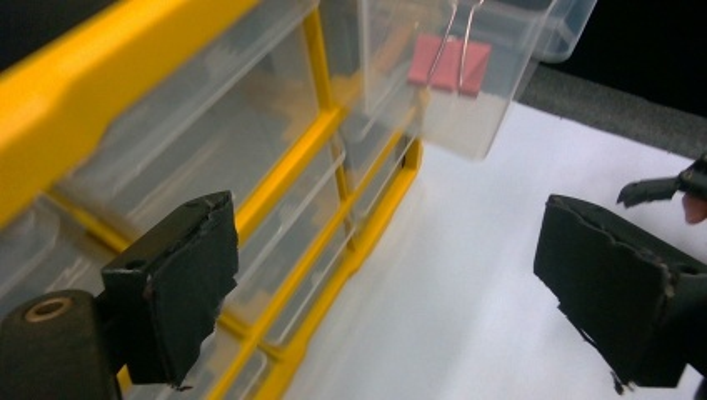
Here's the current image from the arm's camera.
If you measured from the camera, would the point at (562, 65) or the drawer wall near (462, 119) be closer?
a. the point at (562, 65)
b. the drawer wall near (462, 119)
b
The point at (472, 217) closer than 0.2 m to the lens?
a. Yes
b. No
b
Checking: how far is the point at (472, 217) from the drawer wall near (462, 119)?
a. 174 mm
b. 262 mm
b
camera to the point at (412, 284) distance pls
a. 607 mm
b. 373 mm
b
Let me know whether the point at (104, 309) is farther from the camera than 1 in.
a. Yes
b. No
a
